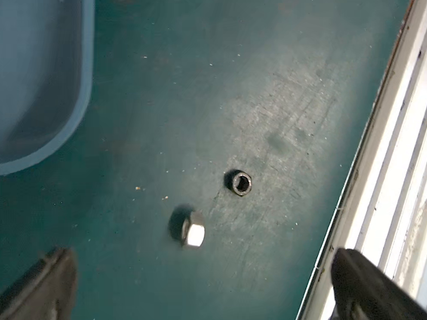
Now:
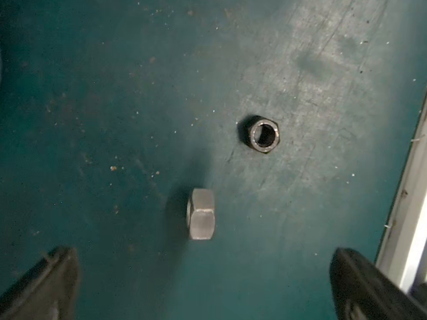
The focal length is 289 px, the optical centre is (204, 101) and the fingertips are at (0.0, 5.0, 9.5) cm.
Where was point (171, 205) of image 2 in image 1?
[172, 222]
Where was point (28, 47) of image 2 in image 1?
[100, 97]
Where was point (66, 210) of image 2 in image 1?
[99, 213]
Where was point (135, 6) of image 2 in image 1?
[172, 84]
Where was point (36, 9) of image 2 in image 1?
[110, 74]
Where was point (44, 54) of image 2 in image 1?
[109, 103]
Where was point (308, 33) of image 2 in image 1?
[277, 122]
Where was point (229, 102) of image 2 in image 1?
[221, 157]
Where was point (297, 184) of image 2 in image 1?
[258, 223]
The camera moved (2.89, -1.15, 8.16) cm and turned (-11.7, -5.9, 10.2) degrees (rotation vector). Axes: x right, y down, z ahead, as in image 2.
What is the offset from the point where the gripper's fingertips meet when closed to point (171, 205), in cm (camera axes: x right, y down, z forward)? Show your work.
Match in image 1: (172, 222)
Lens distortion: small
With the camera's turn undone = (172, 222) rotated by (11.7, 5.9, -10.2) degrees = (218, 158)
Shift in x = 218 - 171 = 47 px
Pixels from centre = 218 - 204 = 14 px
Depth = (focal length * move right - pixels from centre * move ahead) / shift = (289 * 2.89 - 14 * 8.16) / 47 = (835.21 - 114.24) / 47 = 720.97 / 47 = 15.3 cm
Right of the camera ≈ -1.8 cm
Down from the camera ≈ 5.1 cm
From the fingertips = (right, down, depth) - fingertips = (-1.8, 5.1, 15.3) - (0.0, 5.0, 9.5) = (-1.8, 0.1, 5.8) cm
Between the fingers? no
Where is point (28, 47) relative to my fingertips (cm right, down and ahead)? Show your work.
Match in image 1: (100, 97)
Lens distortion: small
With the camera's turn undone = (100, 97) rotated by (11.7, 5.9, -10.2) degrees = (127, 54)
Shift in x = 127 - 28 = 99 px
Pixels from centre = 127 - 204 = -77 px
Depth = (focal length * move right - pixels from centre * move ahead) / shift = (289 * 2.89 - (-77) * 8.16) / 99 = (835.21 - (-628.32)) / 99 = 1463.53 / 99 = 14.8 cm
Right of the camera ≈ -9.1 cm
Down from the camera ≈ -2.6 cm
From the fingertips = (right, down, depth) - fingertips = (-9.1, -2.6, 14.8) - (0.0, 5.0, 9.5) = (-9.1, -7.6, 5.3) cm
Between the fingers? no
